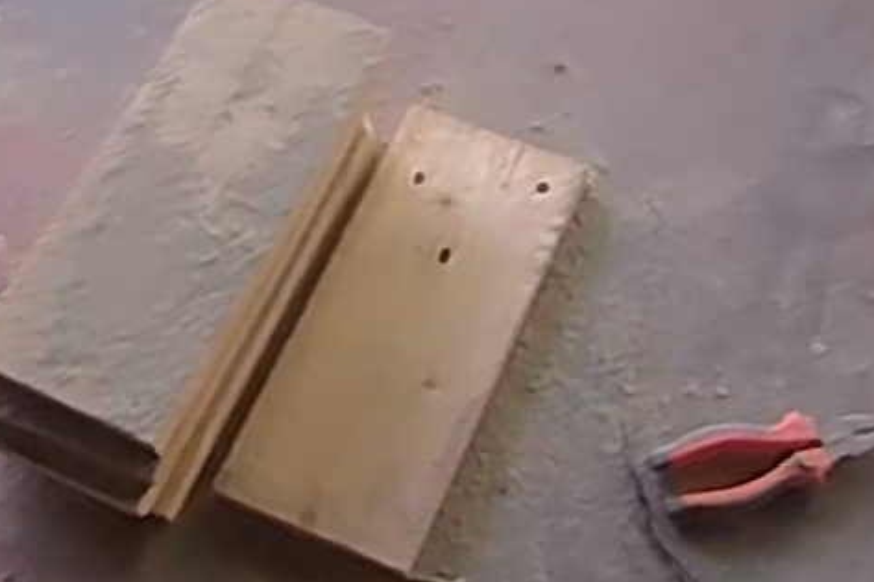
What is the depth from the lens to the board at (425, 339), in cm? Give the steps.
Opposite edges: (493, 132), (310, 533)
True size across the line of sight ≈ 30.3 cm
Size in the image = sqrt((493 - 310)^2 + (533 - 132)^2) = 441 px
Focal length ≈ 1280 px
Depth = focal length * true size / size in the image = 1280 * 30.3 / 441 = 87.9 cm
